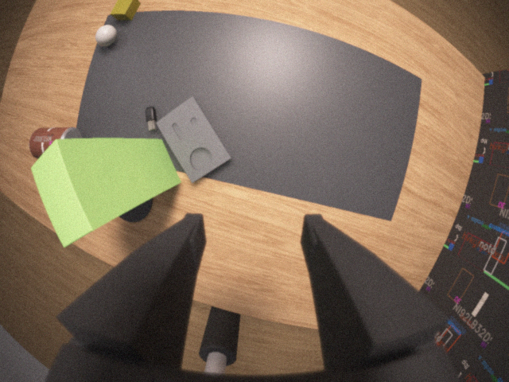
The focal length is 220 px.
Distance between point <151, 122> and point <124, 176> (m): 0.154
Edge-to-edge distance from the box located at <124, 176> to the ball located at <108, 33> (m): 0.222
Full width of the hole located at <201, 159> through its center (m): 0.036
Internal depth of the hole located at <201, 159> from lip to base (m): 0.007
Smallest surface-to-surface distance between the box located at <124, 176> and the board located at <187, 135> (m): 0.011
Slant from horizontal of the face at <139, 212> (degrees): 0
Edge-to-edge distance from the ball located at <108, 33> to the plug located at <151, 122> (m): 0.165
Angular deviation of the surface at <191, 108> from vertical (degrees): 90
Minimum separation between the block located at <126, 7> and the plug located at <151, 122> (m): 0.198
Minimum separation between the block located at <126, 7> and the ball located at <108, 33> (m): 0.023
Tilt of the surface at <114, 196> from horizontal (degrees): 90
